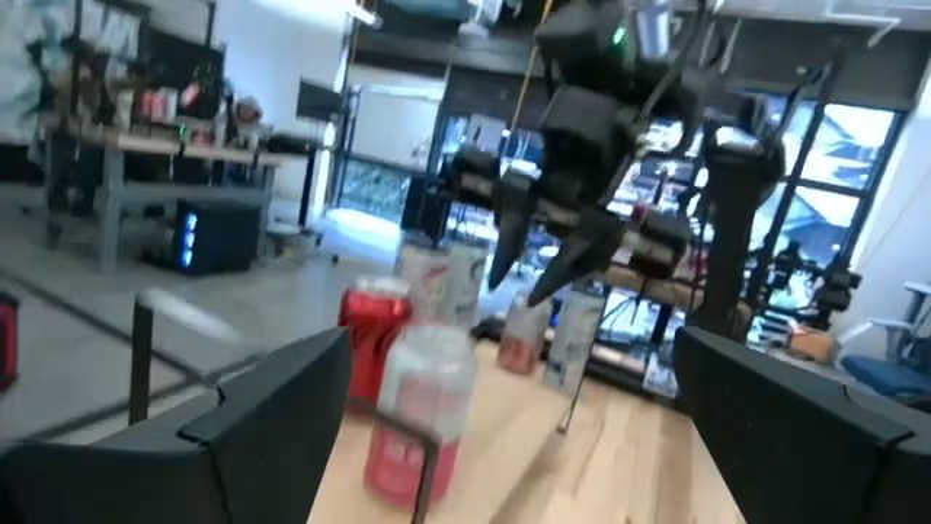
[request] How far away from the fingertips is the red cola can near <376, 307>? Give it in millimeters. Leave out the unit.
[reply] 315
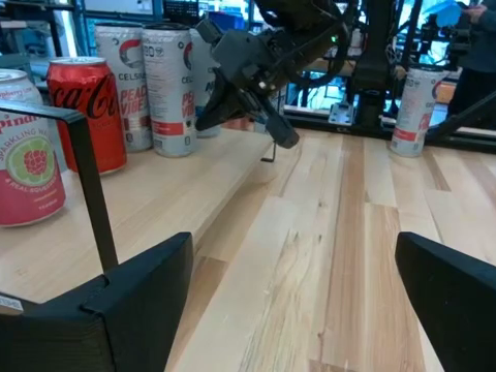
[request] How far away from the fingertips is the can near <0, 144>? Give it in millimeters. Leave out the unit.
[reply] 245
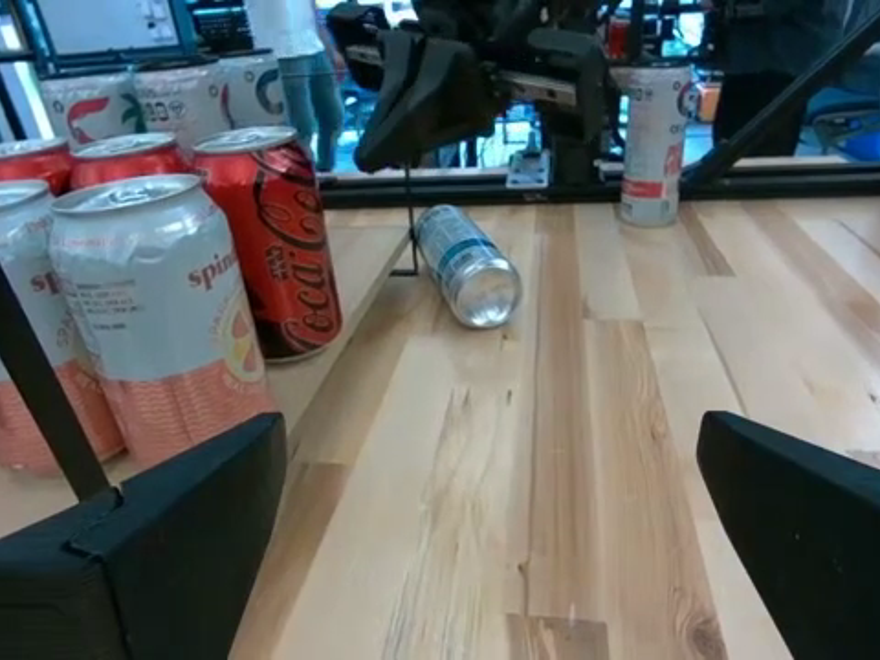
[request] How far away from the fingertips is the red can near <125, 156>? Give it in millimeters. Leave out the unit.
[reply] 273
